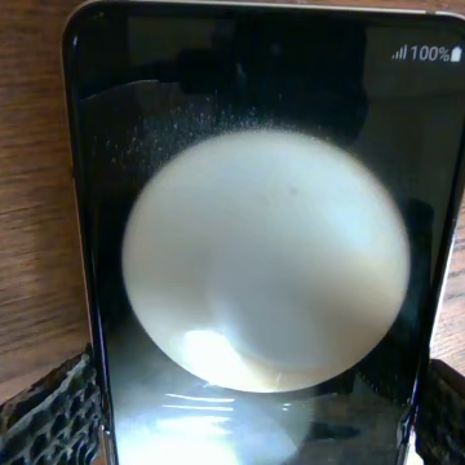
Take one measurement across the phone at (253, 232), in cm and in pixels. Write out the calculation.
Actual span ≈ 7.3 cm
Endpoints: (80, 232), (452, 232)
Span in pixels = 452 − 80 = 372 px
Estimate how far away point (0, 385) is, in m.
0.097
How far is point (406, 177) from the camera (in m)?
0.080
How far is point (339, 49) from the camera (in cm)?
7.1
